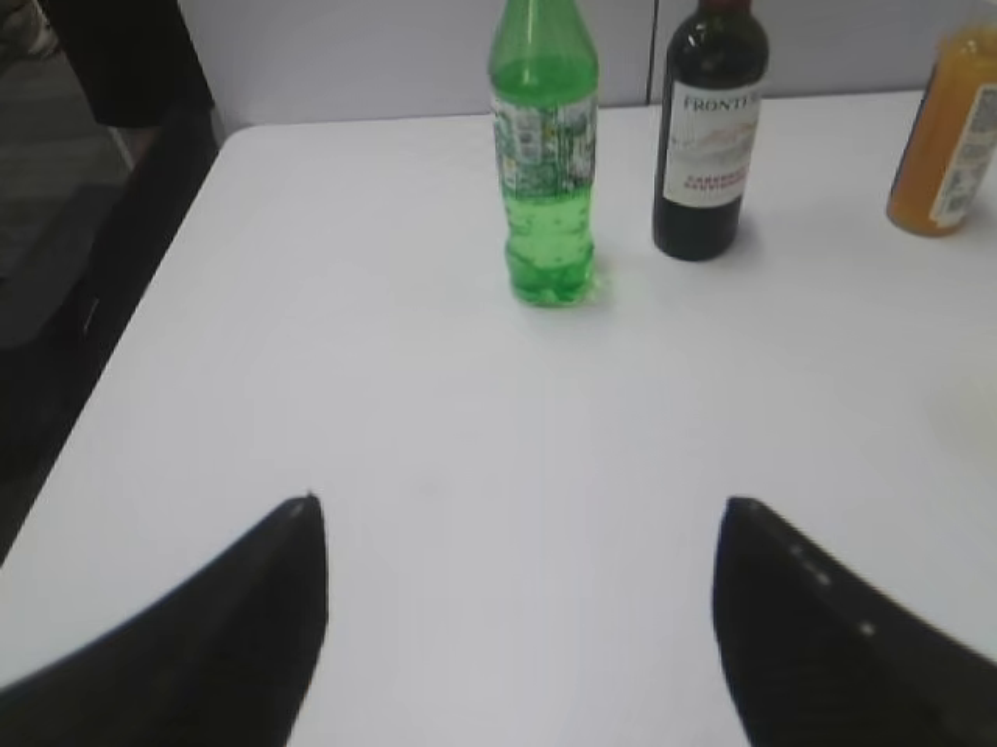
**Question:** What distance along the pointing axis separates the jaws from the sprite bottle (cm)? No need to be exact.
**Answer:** 35 cm

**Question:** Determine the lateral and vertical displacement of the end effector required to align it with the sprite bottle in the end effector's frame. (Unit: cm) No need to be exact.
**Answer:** right 2 cm, then up 2 cm

